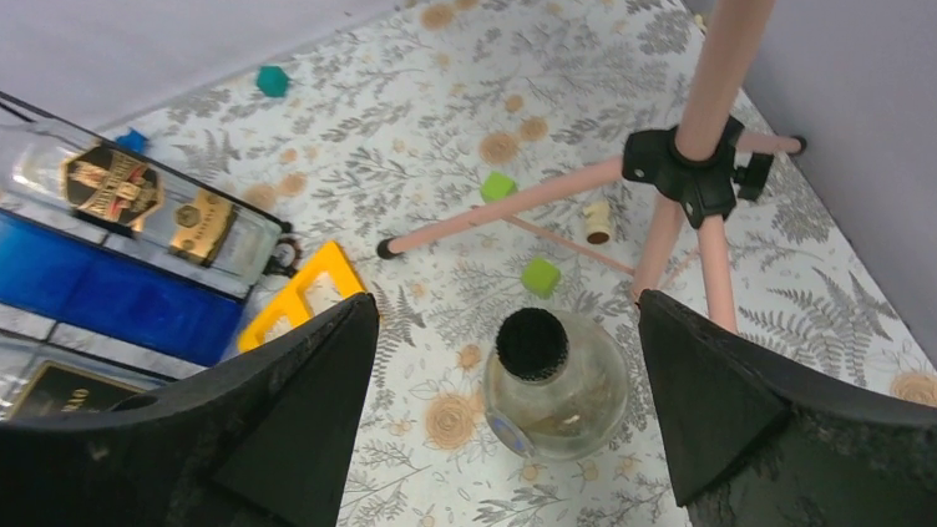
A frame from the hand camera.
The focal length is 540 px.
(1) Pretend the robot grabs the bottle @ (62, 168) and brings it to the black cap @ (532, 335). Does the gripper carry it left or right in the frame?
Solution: Right
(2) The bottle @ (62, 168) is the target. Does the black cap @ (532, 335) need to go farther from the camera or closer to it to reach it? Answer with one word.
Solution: Farther
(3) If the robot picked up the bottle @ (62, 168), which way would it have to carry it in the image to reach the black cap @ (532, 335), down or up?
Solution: Down
